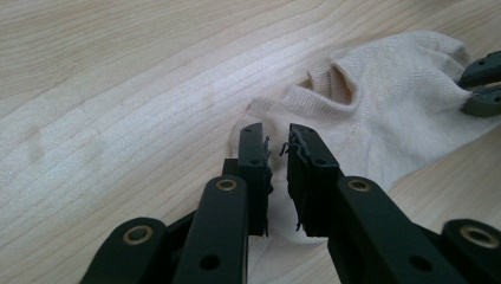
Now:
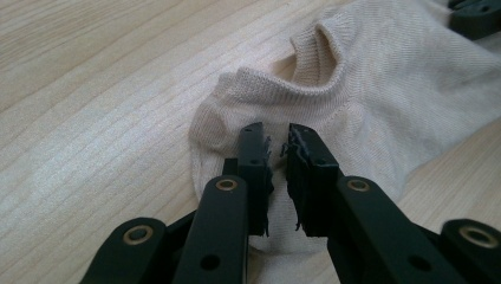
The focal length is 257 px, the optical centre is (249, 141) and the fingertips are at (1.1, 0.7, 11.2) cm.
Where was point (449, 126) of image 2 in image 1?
[431, 144]
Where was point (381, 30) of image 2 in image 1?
[380, 68]
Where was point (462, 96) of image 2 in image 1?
[446, 119]
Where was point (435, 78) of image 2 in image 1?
[423, 105]
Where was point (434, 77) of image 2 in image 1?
[422, 104]
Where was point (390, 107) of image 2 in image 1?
[386, 127]
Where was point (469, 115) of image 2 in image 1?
[450, 136]
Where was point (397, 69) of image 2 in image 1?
[394, 97]
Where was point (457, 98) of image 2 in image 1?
[442, 121]
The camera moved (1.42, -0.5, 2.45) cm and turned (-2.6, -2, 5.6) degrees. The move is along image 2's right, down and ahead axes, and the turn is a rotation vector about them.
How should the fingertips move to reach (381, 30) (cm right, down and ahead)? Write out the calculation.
Same point in image 1: (380, 68)
Lens distortion: small
With the camera's turn undone = (380, 68) rotated by (2.6, 2, -5.6) degrees = (385, 40)
Shift in y = 40 - 30 = 10 px
Pixels from centre = 40 - 141 = -101 px
Depth = (focal length * move down - pixels from centre * move ahead) / shift = (257 * (-0.5) - (-101) * 2.45) / 10 = (-128.5 - (-247.45)) / 10 = 118.95 / 10 = 11.9 cm
Right of the camera = (x - centre x) * depth / focal length = (381 - 249) * 11.9 / 257 = 6.1 cm
Down from the camera = (y - centre y) * depth / focal length = (30 - 141) * 11.9 / 257 = -5.1 cm
From the fingertips = (right, down, depth) - fingertips = (6.1, -5.1, 11.9) - (1.1, 0.7, 11.2) = (5.0, -5.8, 0.7) cm
Between the fingers? no
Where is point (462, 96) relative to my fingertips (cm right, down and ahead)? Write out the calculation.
Same point in image 1: (446, 119)
Lens distortion: small, but the parallax is too slight for a reliable depth
Depth ~ 13.0 cm
Right of the camera = (x - centre x) * depth / focal length = (462 - 249) * 13.0 / 257 = 10.8 cm
Down from the camera = (y - centre y) * depth / focal length = (96 - 141) * 13.0 / 257 = -2.3 cm
From the fingertips = (right, down, depth) - fingertips = (10.8, -2.3, 13.0) - (1.1, 0.7, 11.2) = (9.7, -3.0, 1.8) cm
Between the fingers? no
